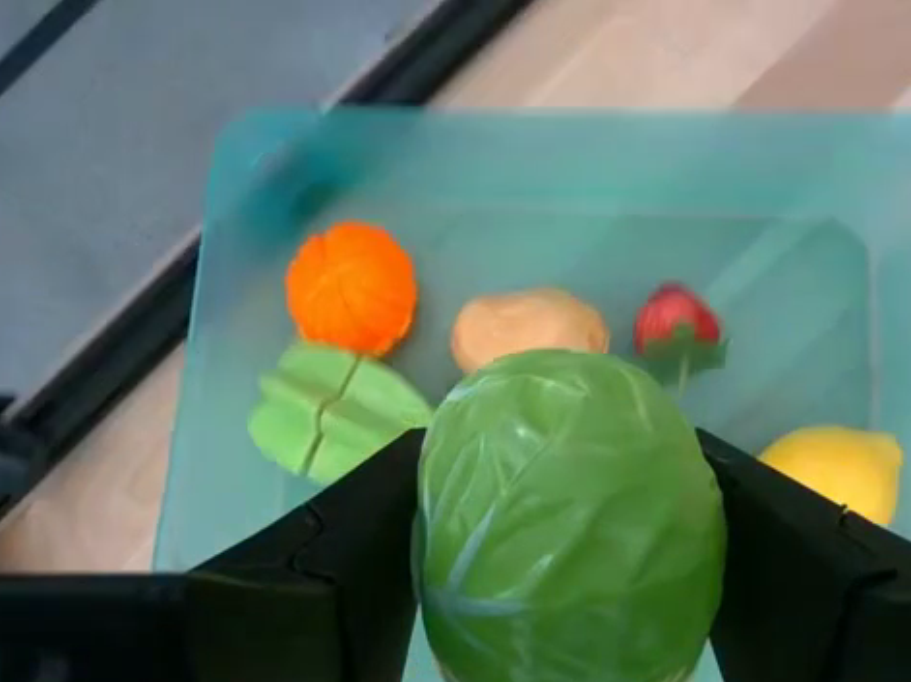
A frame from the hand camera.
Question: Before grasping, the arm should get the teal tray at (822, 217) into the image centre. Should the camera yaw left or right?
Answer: Right

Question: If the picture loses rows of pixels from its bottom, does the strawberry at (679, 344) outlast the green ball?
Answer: Yes

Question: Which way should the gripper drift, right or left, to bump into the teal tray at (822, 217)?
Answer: Right

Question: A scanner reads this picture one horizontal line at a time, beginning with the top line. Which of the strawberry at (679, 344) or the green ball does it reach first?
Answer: The strawberry

